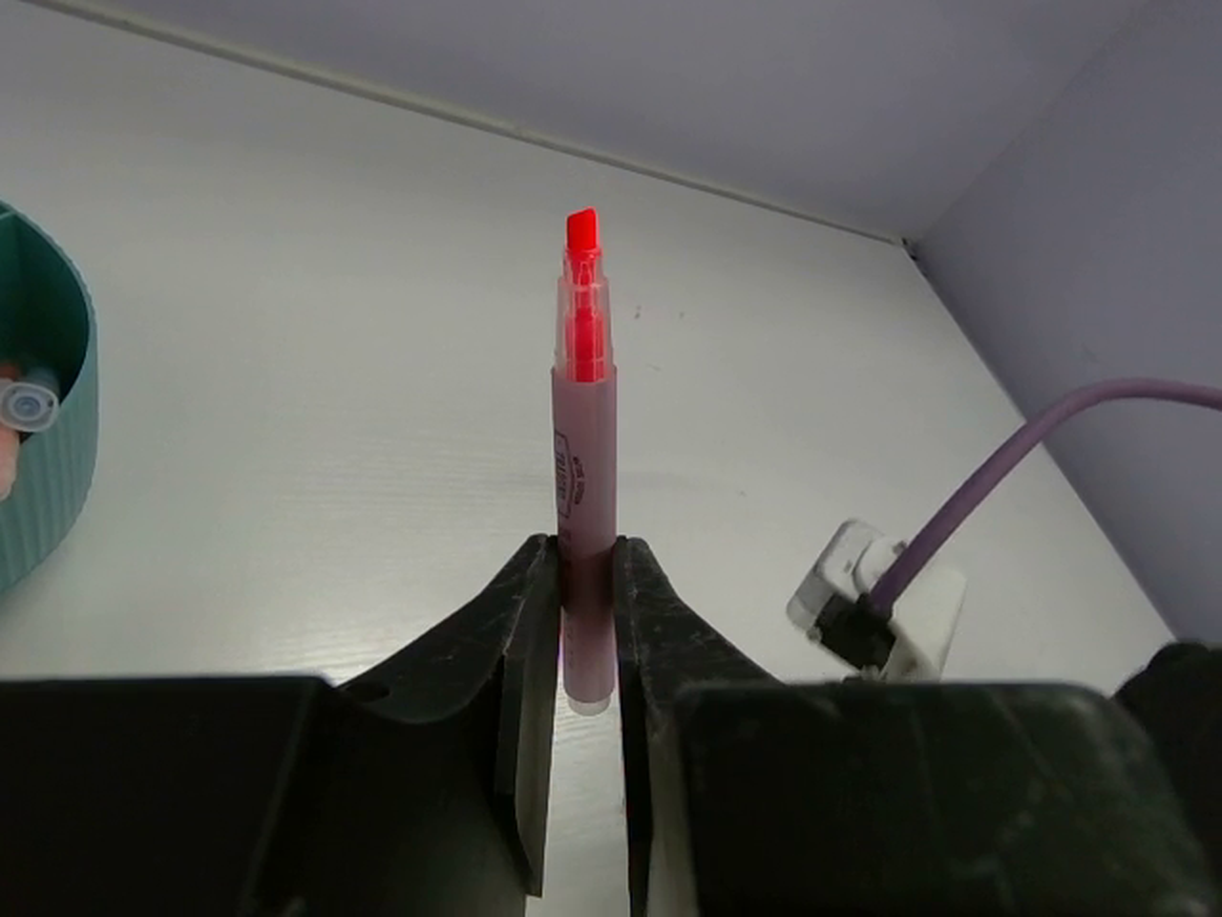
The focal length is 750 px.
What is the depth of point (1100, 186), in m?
0.761
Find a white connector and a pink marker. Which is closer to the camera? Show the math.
White connector: pixel (905, 648), depth ≈ 21.0 cm
Pink marker: pixel (583, 373), depth ≈ 12.1 cm
Compare the depths: 12.1 < 21.0
Answer: pink marker
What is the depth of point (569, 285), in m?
0.115
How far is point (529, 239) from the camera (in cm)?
53.4
